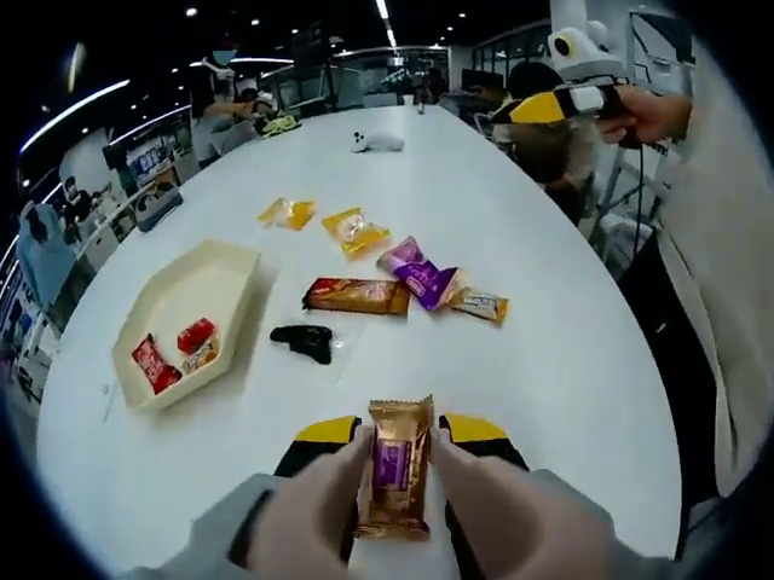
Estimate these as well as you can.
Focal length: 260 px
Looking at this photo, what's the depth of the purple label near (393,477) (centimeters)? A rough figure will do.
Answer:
10
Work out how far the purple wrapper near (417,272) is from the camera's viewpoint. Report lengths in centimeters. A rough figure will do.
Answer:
20
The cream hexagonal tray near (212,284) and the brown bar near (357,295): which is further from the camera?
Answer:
cream hexagonal tray
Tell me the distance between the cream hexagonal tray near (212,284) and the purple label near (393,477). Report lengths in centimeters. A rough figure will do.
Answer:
27
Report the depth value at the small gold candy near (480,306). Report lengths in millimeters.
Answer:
186
